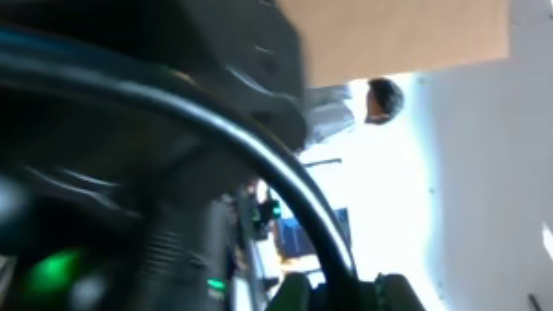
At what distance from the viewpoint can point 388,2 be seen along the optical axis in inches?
30.18

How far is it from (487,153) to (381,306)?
12.734 ft

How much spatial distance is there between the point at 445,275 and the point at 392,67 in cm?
368.3

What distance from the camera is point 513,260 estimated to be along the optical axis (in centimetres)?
409.1

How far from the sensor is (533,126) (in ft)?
11.813

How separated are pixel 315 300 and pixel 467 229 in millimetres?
4160

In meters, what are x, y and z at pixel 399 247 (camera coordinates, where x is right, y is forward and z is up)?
(0.858, 4.147, -0.631)

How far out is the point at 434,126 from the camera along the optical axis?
367.3 cm

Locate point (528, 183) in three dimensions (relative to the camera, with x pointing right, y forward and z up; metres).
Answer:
(1.654, 3.796, -0.185)

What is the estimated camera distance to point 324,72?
82.2cm

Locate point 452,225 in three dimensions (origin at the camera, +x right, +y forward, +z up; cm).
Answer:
(120.1, 401.4, -47.3)

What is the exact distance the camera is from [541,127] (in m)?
3.602

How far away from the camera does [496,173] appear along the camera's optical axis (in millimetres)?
3790

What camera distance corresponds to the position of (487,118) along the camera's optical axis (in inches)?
142.23

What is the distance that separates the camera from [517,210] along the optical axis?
3903 mm
